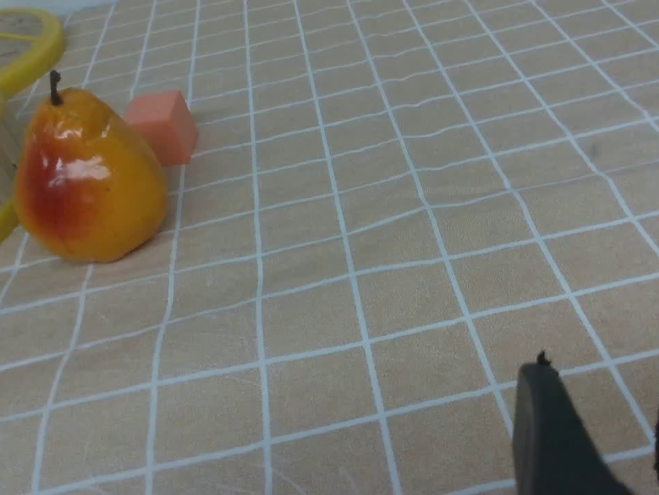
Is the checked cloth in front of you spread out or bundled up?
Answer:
The cloth is spread out over the surface.
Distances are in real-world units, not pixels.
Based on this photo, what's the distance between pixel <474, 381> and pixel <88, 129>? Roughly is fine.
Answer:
It's about 0.24 m.
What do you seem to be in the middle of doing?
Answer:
Probably moving objects around a tabletop
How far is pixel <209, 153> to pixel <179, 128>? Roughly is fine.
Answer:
Looks like 0.03 m.
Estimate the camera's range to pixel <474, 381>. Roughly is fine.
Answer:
I'd estimate 0.27 m.
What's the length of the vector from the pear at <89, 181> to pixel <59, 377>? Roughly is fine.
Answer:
Roughly 0.10 m in a straight line.
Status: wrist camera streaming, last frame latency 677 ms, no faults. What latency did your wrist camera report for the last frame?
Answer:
The last frame's latency was 677 ms.
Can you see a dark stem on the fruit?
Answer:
Yes, at its top
